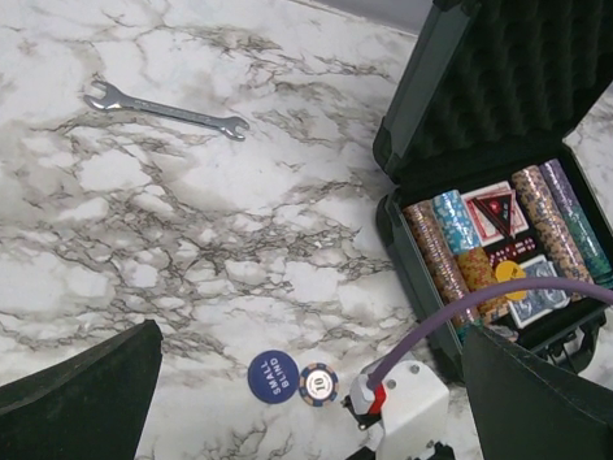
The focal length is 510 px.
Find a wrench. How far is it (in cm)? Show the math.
Position in the image: (113, 99)
Edges: (103, 96), (240, 132)
Size in pixels = √((240 - 103)² + (132 - 96)²) = 142 px
Physical size ≈ 13.0 cm
Depth = focal length × physical size / size in pixels = 510 × 13.0 / 142 = 46.7 cm
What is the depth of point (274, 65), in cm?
56.0
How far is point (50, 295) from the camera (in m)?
0.399
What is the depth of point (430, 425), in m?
0.321
